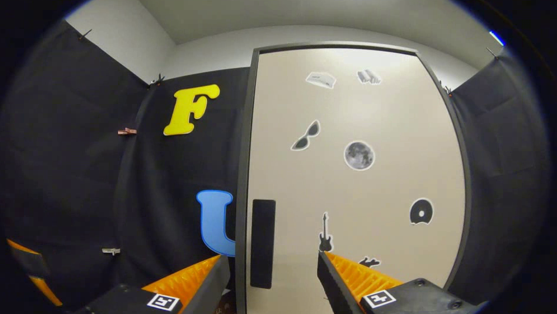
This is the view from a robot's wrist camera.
What distance is the dark vertical handle at pixel (263, 243) from the camera at? Reply in plain English. -> I'd estimate 254 mm.
What distance is the point at (343, 157) from the camera at? Reply in plain English. -> I'd estimate 269 mm.
What distance is the point at (229, 50) from the camera at? Reply in plain English. -> I'd estimate 1380 mm.
What distance is the cabinet door at pixel (356, 200) from the camera at? Reply in plain English. -> I'd estimate 246 mm.
What distance is the point at (162, 46) from the camera at? Reply in plain English. -> I'd estimate 1281 mm.
What distance is the point at (294, 176) from the camera at? Reply in plain English. -> I'd estimate 277 mm.
which is nearer, the point at (255, 43) or the point at (269, 64)
Reply in plain English. -> Pretty sure it's the point at (269, 64).
Give me the range from the camera to the point at (338, 122). Reply in plain English. -> Around 287 mm.
